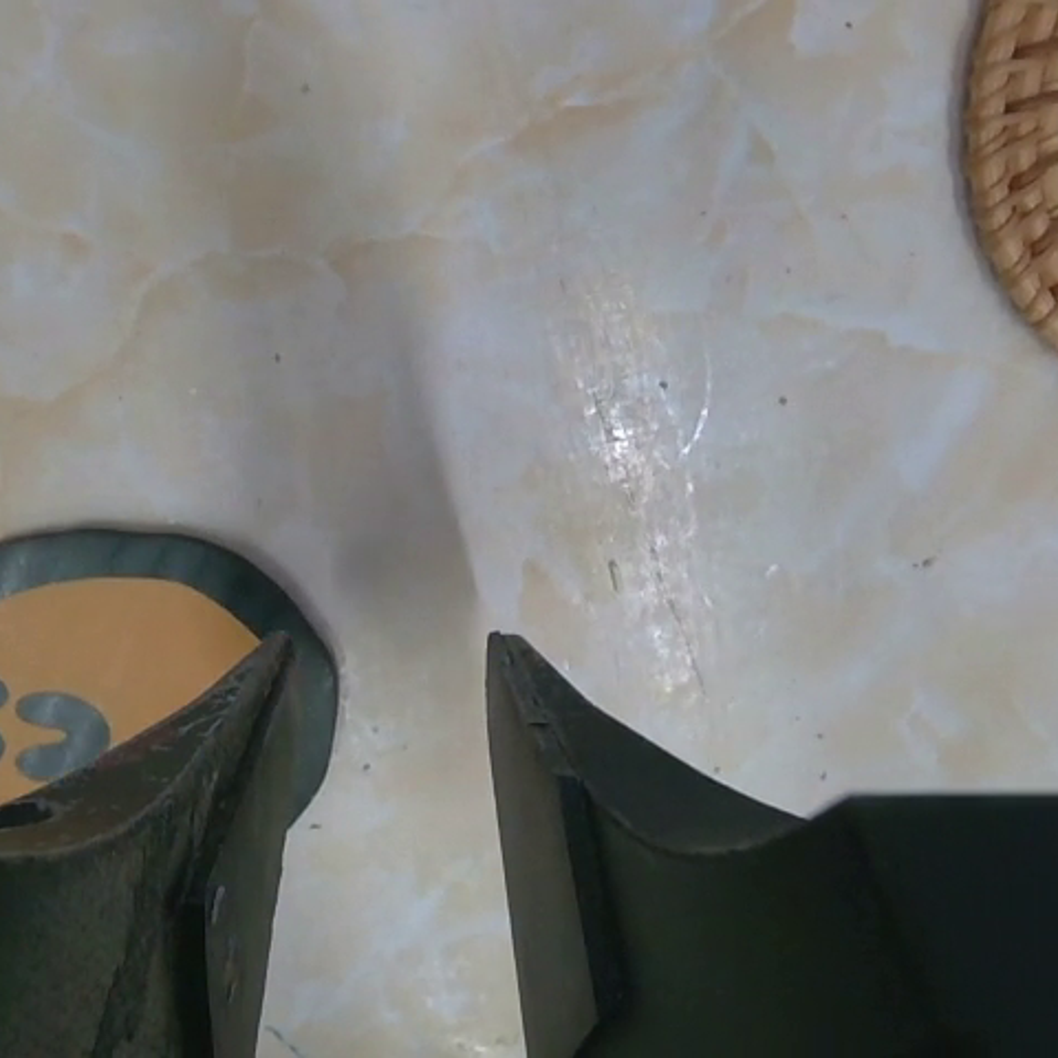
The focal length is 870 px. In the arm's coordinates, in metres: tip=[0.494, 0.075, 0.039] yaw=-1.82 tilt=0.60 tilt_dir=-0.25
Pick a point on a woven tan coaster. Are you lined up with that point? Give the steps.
Woven tan coaster: pixel (1045, 65)
Spot straight below the gripper: (395, 615)
Offset right in the picture ≈ 0.103 m
Offset up in the picture ≈ 0.097 m
Picture right, in the arm's axes = (cos(yaw), sin(yaw)) = (cos(-1.82), sin(-1.82)) = (-0.247, -0.969)
Picture up, in the arm's axes = (-sin(yaw), cos(yaw)) = (0.969, -0.247)
Move = offset right × picture right + offset up × picture up = 0.103 × (-0.247, -0.969) + 0.097 × (0.969, -0.247) = (0.069, -0.124) m
Goal = tip + move = (0.494, 0.075) + (0.069, -0.124) = (0.563, -0.049) m
Length of the move = √(0.069² + (-0.124)²) = 0.142 m
Lined up (within 0.02 m)? 0.142 ≥ 0.02, so no
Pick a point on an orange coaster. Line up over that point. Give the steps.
Orange coaster: pixel (60, 640)
Spot straight below the gripper: (395, 615)
Offset right in the picture ≈ -0.064 m
Offset up in the picture ≈ -0.005 m
Picture right, in the arm's axes = (cos(yaw), sin(yaw)) = (cos(-1.82), sin(-1.82)) = (-0.247, -0.969)
Picture up, in the arm's axes = (-sin(yaw), cos(yaw)) = (0.969, -0.247)
Move = offset right × picture right + offset up × picture up = -0.064 × (-0.247, -0.969) + (-0.005) × (0.969, -0.247) = (0.011, 0.063) m
Goal = tip + move = (0.494, 0.075) + (0.011, 0.063) = (0.505, 0.138) m
Length of the move = √(0.011² + 0.063²) = 0.064 m
Lined up before moving (within 0.02 m)? 0.064 ≥ 0.02, so no
